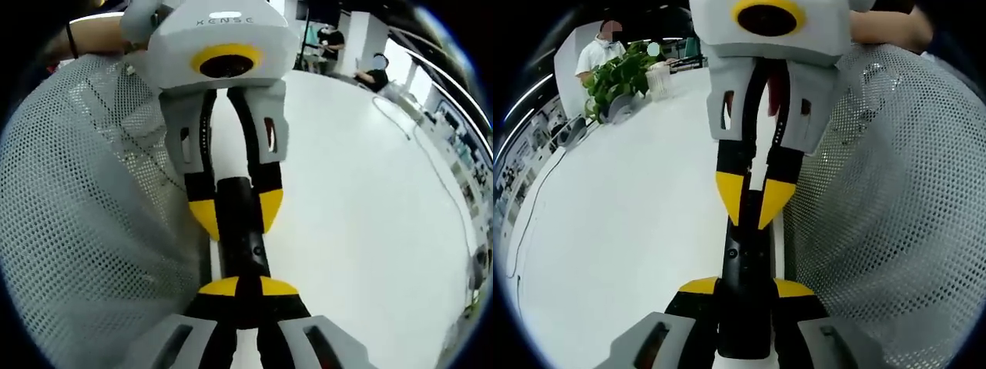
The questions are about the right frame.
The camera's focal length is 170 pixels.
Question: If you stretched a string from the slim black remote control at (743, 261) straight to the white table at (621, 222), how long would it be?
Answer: 162 mm.

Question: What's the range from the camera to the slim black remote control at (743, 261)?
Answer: 113 mm.

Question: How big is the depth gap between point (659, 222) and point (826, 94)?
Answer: 90 mm.

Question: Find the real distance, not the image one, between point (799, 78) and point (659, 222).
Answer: 186 mm.

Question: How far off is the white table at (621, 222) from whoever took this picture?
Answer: 167 mm.

